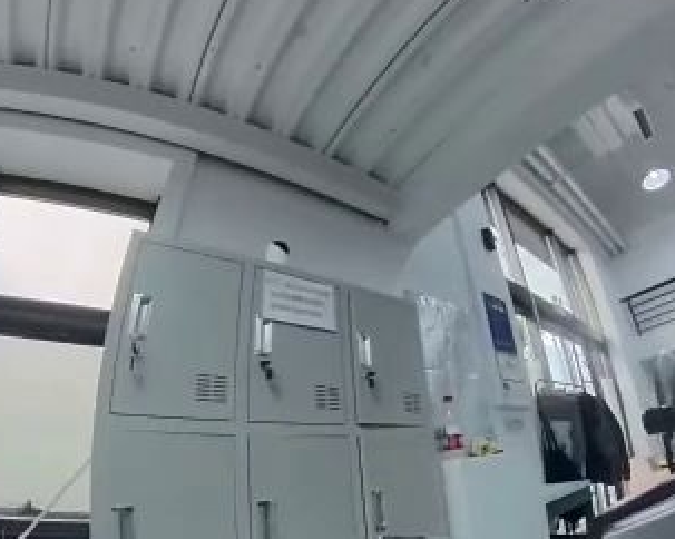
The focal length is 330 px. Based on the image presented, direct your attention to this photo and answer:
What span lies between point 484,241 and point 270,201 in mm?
1881

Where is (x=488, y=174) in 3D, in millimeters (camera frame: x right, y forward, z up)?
(791, 1761, 548)

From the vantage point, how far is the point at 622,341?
4249 millimetres

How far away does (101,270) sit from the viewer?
149.5 centimetres

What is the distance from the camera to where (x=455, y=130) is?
1828mm

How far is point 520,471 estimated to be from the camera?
0.952 m

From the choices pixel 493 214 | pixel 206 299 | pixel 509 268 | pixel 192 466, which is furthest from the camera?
pixel 493 214

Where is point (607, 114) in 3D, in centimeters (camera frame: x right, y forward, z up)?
(371.3, 407.0, 256.6)

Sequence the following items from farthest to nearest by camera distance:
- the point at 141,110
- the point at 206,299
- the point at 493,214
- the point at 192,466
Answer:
the point at 493,214 → the point at 141,110 → the point at 206,299 → the point at 192,466

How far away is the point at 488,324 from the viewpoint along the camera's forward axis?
7.236 ft

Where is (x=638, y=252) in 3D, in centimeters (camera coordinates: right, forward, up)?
(572.8, 518.6, 73.7)

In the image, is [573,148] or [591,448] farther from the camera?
[573,148]

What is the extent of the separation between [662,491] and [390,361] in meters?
0.867

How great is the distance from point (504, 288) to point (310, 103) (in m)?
1.982

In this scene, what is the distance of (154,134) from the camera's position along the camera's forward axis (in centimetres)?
157.6

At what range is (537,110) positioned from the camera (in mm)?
1407

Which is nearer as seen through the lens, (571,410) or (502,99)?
(502,99)

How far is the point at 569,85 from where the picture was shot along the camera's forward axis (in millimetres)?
1272

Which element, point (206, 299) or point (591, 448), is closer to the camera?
point (206, 299)

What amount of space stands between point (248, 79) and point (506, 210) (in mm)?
3867

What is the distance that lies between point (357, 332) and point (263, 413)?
0.381 meters

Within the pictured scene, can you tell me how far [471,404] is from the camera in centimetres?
122.6

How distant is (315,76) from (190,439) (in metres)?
1.620
